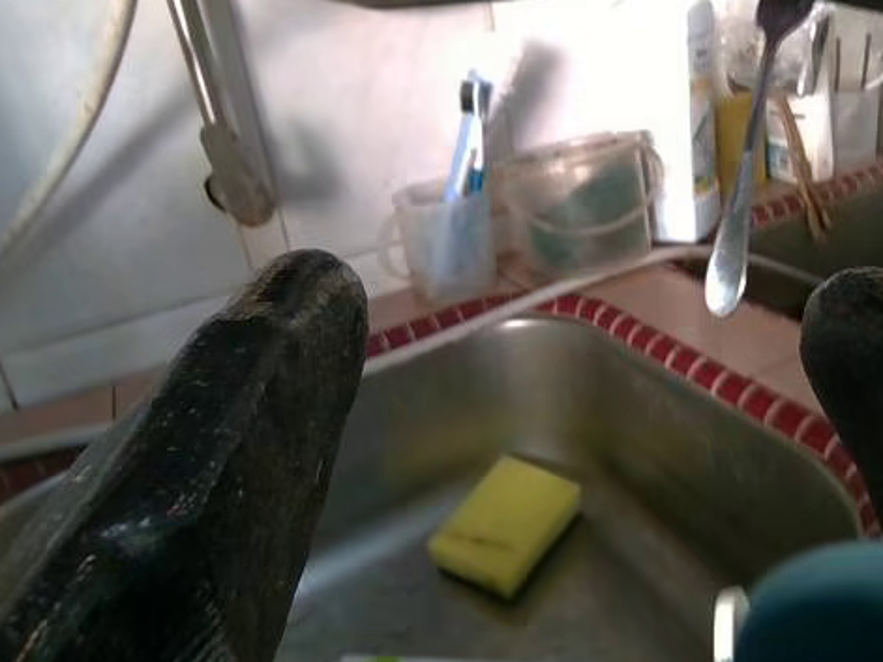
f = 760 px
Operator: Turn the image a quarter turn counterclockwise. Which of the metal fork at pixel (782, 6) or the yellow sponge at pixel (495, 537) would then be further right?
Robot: the yellow sponge
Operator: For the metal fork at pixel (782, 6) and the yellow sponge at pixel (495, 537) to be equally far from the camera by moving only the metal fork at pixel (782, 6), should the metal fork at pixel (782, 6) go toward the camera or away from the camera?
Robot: away from the camera
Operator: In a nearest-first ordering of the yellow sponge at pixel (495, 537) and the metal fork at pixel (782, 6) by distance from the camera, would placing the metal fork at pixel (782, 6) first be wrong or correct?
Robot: correct
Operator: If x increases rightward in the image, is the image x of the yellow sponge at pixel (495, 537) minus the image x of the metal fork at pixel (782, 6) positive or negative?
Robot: negative
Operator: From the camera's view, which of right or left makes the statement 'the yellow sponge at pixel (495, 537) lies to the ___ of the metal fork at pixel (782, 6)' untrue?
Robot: right
